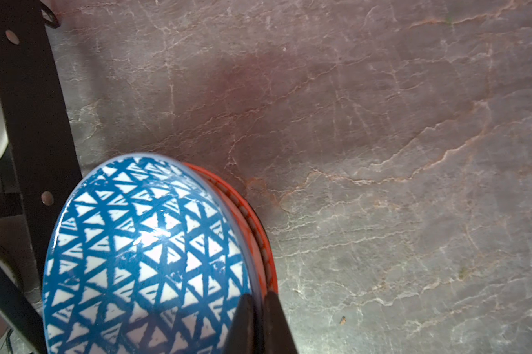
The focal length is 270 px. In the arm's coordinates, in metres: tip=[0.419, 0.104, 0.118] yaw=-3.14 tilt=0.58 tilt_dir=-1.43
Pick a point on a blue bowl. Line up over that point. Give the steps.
Blue bowl: at (144, 276)
Spot straight below the gripper: (264, 246)
Error right in the image ~ -0.065 m
Error up in the image ~ -0.006 m
Image right, in the arm's axes = (cos(yaw), sin(yaw)) = (cos(-3.14), sin(-3.14)) = (-1.000, -0.002)
Image up, in the arm's axes = (-sin(yaw), cos(yaw)) = (0.002, -1.000)
Move = error right * image right + error up * image up = -0.065 * (-1.000, -0.002) + (-0.006) * (0.002, -1.000) = (0.065, 0.006) m
New position = tip + move = (0.419, 0.104) + (0.065, 0.006) = (0.484, 0.110) m
Distance to move = sqrt(0.065**2 + 0.006**2) = 0.065 m
Lined up before the move (within 0.02 m)? 0.065 >= 0.02, so no
